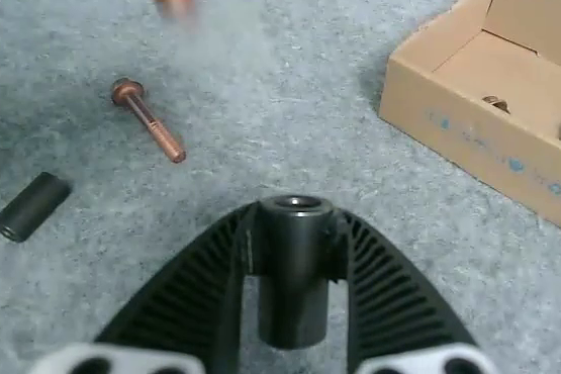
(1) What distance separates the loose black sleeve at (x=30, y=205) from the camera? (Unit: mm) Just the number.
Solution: 233
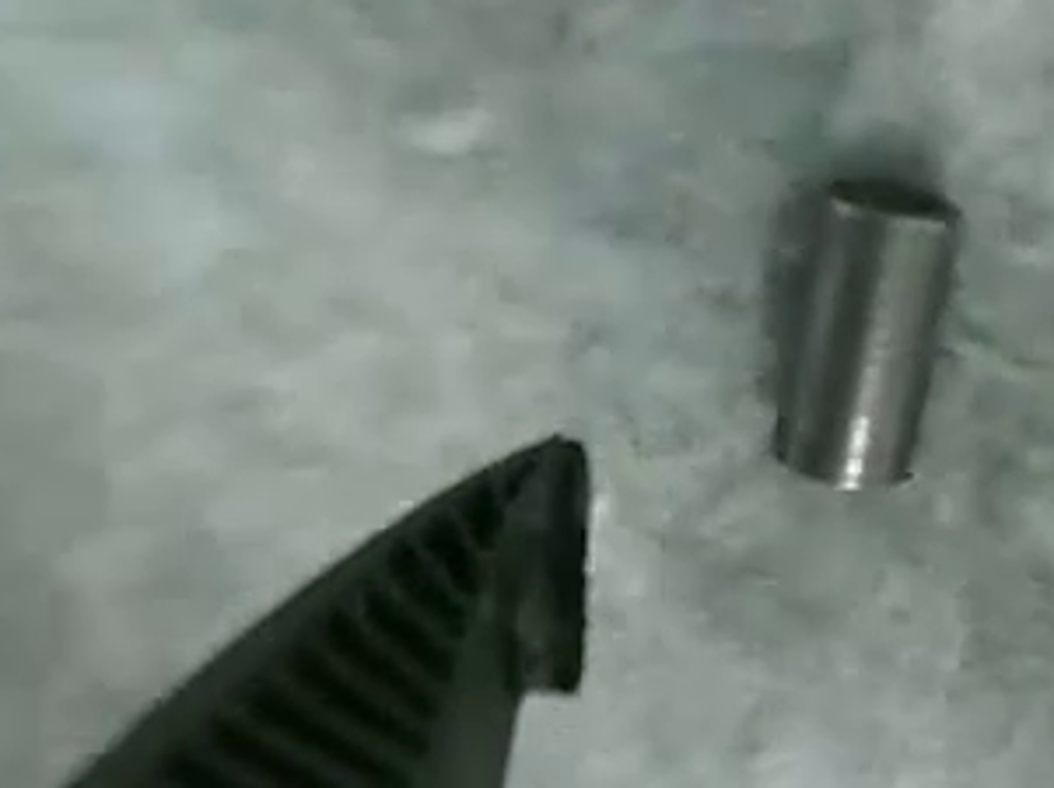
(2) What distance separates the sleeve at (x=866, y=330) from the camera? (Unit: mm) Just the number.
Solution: 176
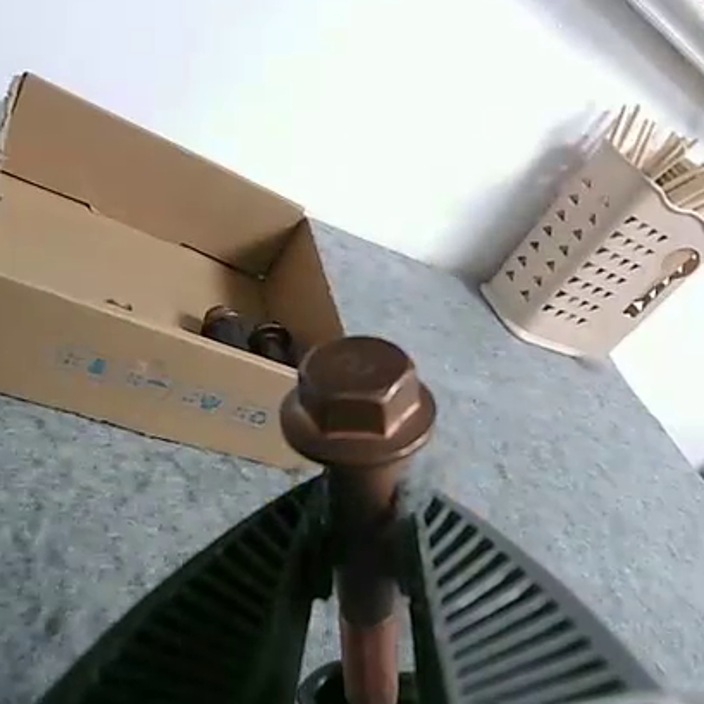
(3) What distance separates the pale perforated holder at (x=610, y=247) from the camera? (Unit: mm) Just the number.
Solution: 621
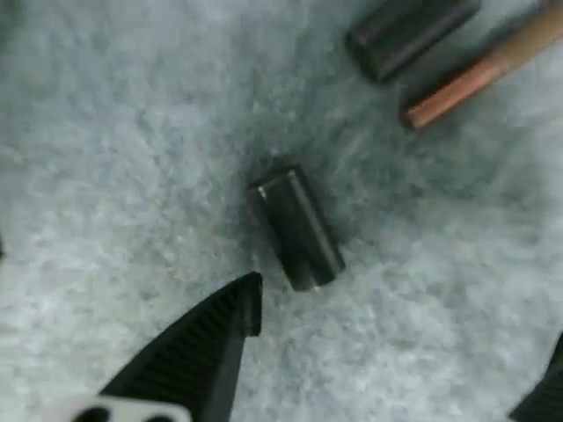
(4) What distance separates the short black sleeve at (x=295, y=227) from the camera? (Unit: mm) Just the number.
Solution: 113
